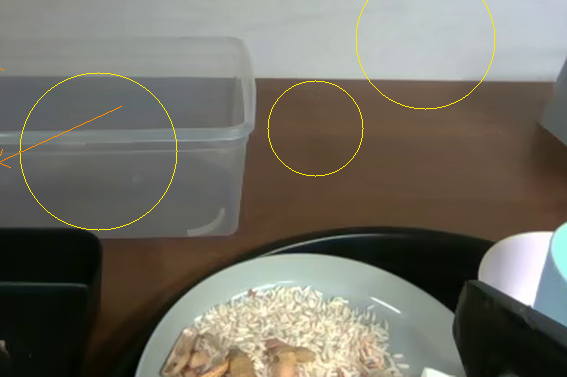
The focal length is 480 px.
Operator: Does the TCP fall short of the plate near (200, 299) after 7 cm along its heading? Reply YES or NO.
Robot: YES.
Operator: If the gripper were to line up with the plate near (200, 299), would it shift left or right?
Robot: Left.
